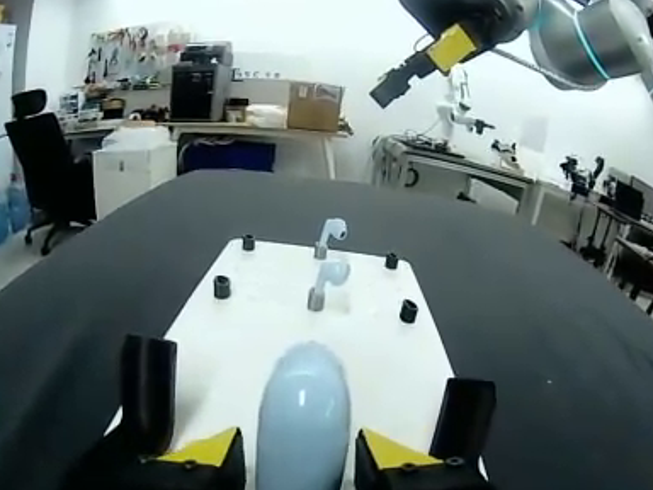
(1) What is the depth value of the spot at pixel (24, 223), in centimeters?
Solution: In this image, the depth of the spot at pixel (24, 223) is roughly 214.8 cm.
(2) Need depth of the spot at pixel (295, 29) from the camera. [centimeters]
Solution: The spot at pixel (295, 29) has a depth from the camera of 265.4 cm.
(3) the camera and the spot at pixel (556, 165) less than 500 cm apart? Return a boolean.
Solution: true
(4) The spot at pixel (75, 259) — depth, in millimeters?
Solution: From the lens, the spot at pixel (75, 259) is about 261 mm away.
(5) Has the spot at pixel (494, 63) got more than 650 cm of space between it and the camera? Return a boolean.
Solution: false
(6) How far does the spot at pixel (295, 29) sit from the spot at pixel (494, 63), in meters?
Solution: The spot at pixel (494, 63) and the spot at pixel (295, 29) sit about 1.709 m from each other.
